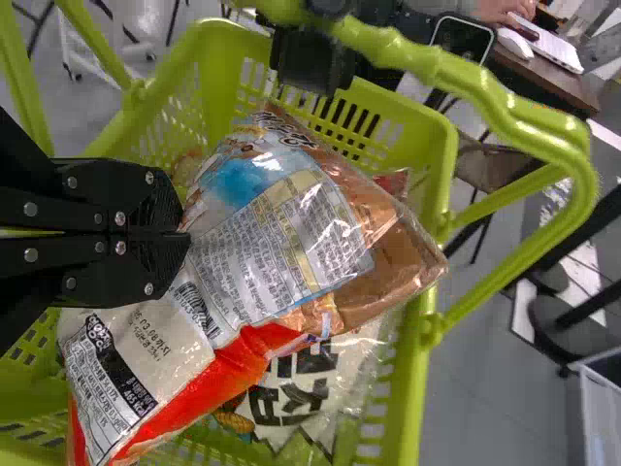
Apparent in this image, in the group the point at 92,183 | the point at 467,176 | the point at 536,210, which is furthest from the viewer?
the point at 536,210

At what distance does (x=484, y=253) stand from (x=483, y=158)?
21.35 inches

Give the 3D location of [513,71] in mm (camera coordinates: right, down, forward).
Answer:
(450, -361, 857)

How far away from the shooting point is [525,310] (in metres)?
1.78

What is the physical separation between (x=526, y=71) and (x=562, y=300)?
56.61 inches

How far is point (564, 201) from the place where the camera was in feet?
8.81

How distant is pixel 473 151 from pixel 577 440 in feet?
3.92

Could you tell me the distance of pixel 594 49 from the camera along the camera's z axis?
1.11m

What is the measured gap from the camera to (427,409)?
4.344ft

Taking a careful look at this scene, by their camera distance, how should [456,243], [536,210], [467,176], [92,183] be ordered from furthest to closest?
[536,210] > [467,176] > [456,243] > [92,183]

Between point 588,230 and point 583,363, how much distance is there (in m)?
0.56

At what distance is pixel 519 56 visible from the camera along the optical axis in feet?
2.93

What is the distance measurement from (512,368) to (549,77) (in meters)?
1.17

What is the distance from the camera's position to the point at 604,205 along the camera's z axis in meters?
1.52

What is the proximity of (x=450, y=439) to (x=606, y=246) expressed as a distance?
6.524 ft

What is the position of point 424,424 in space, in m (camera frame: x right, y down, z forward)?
(0.372, 0.659, 1.287)

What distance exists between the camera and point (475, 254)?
188.2cm

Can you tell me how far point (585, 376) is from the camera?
4.996 ft

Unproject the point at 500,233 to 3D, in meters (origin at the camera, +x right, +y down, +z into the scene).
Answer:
(1.042, 0.015, 2.141)

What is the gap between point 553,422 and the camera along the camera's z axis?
1448 millimetres

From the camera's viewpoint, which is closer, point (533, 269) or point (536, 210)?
point (533, 269)

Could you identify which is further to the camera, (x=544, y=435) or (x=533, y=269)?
(x=533, y=269)
